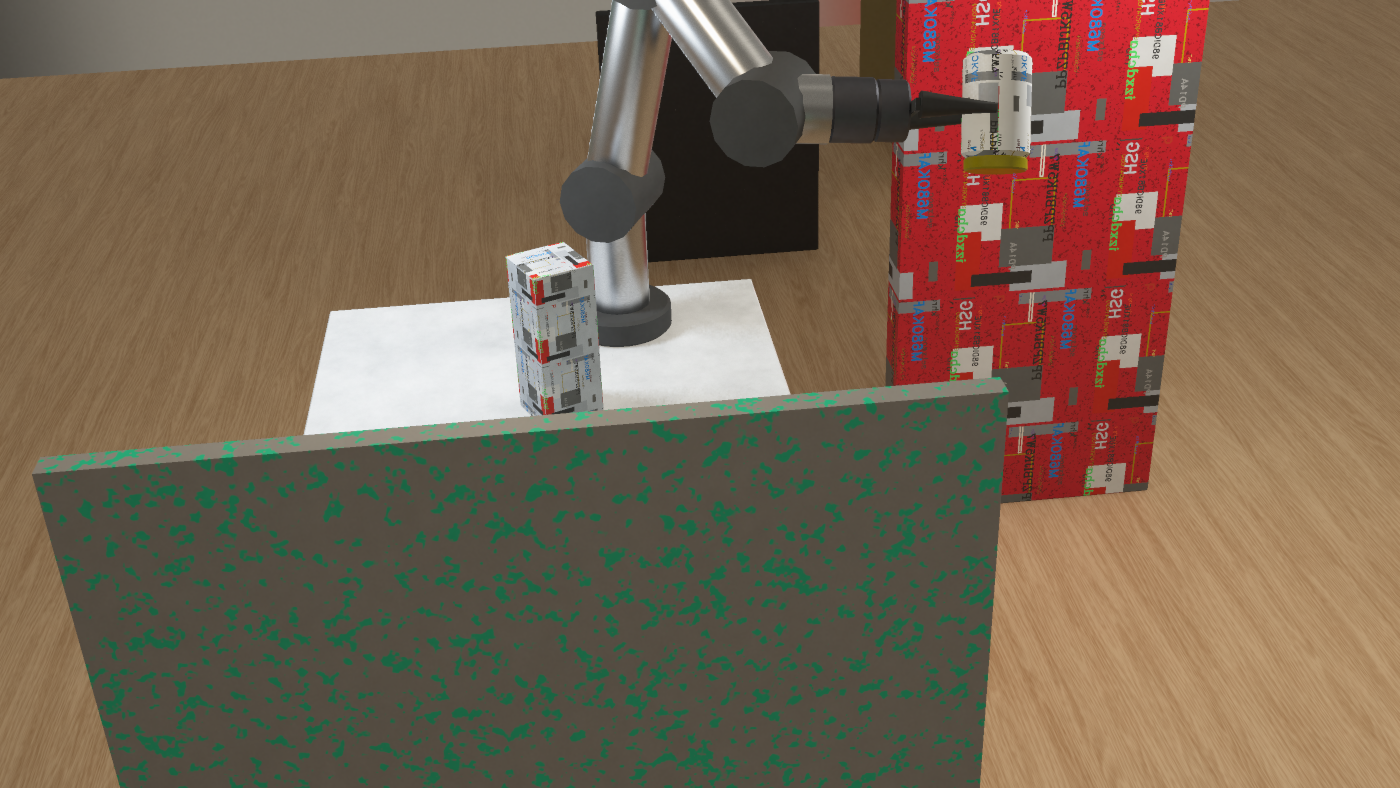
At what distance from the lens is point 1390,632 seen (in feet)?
8.92

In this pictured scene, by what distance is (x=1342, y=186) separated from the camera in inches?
177.75

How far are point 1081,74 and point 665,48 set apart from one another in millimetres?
1099

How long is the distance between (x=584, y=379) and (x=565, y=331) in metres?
0.07

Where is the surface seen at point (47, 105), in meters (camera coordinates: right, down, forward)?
(-2.332, -1.031, 5.566)

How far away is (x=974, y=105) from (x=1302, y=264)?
8.696 feet

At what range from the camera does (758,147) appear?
173.7 cm

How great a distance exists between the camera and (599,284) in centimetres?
201.3

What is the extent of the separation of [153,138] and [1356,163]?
3.84 meters

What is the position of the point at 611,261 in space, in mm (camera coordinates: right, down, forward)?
(-113, -169, 1989)

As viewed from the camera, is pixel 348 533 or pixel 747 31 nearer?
pixel 348 533

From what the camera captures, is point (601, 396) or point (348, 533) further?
point (601, 396)

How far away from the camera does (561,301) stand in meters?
1.77

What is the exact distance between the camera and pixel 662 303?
2050 mm

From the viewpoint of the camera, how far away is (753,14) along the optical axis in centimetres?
390.3

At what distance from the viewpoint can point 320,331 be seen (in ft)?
12.78

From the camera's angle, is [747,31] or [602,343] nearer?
[747,31]

